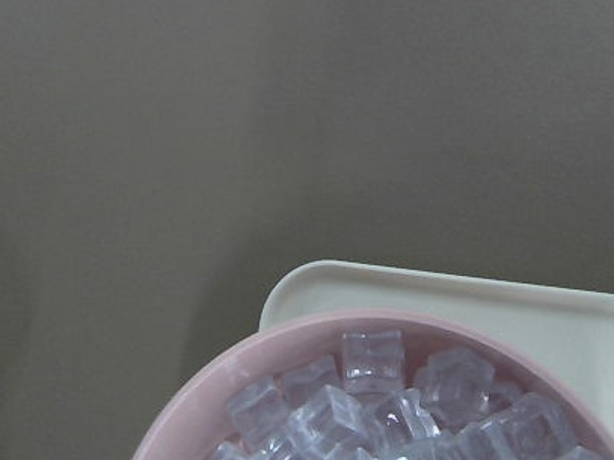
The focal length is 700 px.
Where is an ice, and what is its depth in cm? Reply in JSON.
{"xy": [373, 356], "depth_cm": 28.4}
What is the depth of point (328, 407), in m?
0.280
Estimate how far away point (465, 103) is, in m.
0.359
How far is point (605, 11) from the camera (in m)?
0.353
